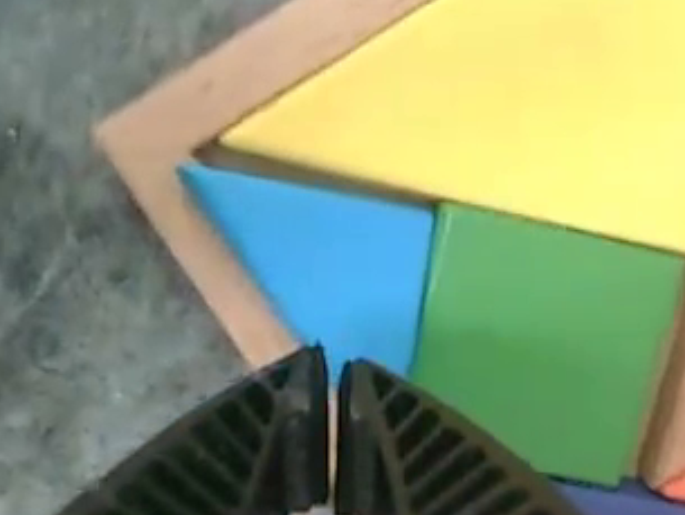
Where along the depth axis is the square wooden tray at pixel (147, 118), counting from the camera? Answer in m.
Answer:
0.133 metres
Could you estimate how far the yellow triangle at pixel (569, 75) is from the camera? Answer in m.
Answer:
0.134 metres
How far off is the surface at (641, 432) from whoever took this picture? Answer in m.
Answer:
0.146 metres
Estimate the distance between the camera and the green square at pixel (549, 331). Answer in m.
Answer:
0.142 metres
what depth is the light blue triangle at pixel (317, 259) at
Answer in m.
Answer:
0.137 metres
